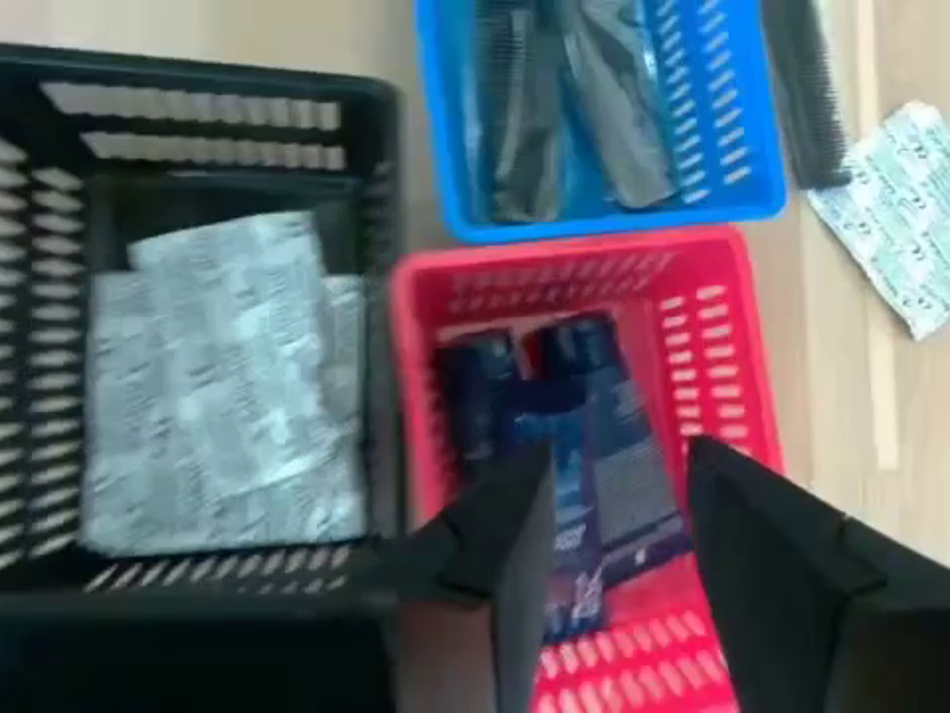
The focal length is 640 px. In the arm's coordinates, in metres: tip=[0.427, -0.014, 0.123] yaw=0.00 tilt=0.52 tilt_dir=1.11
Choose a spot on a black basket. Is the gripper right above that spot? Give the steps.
Black basket: at (16, 298)
Spot straight below the gripper: (507, 437)
Gap right in the image: about -0.142 m
Gap up in the image: about 0.039 m
Image right, in the arm's axes = (cos(yaw), sin(yaw)) = (cos(0.00), sin(0.00)) = (1.000, 0.000)
Image up, in the arm's axes = (-sin(yaw), cos(yaw)) = (0.000, 1.000)
Move = gap right * image right + gap up * image up = -0.142 * (1.000, 0.000) + 0.039 * (0.000, 1.000) = (-0.142, 0.039) m
New position = tip + move = (0.427, -0.014) + (-0.142, 0.039) = (0.285, 0.025) m
Distance to move = sqrt((-0.142)^2 + 0.039^2) = 0.147 m
Lined up (within 0.02 m)? 0.147 >= 0.02, so no
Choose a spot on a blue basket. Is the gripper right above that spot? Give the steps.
Blue basket: at (709, 119)
Spot straight below the gripper: (507, 437)
Gap right in the image: about 0.071 m
Gap up in the image: about 0.118 m
Image right, in the arm's axes = (cos(yaw), sin(yaw)) = (cos(0.00), sin(0.00)) = (1.000, 0.000)
Image up, in the arm's axes = (-sin(yaw), cos(yaw)) = (0.000, 1.000)
Move = gap right * image right + gap up * image up = 0.071 * (1.000, 0.000) + 0.118 * (0.000, 1.000) = (0.071, 0.118) m
New position = tip + move = (0.427, -0.014) + (0.071, 0.118) = (0.498, 0.104) m
Distance to move = sqrt(0.071^2 + 0.118^2) = 0.138 m
Lined up (within 0.02 m)? 0.138 >= 0.02, so no
